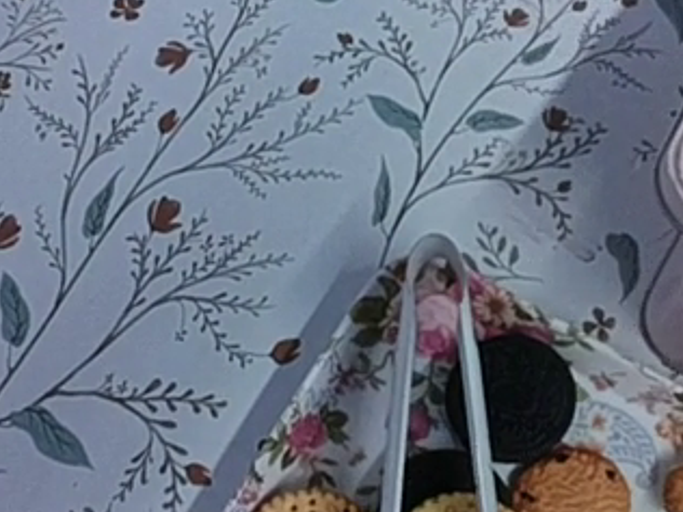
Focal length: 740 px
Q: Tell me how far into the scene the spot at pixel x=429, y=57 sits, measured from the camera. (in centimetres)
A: About 30.5 cm.
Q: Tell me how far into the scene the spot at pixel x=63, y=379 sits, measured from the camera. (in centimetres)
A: About 27.6 cm.
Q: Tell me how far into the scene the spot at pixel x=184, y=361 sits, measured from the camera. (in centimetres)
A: About 27.5 cm.
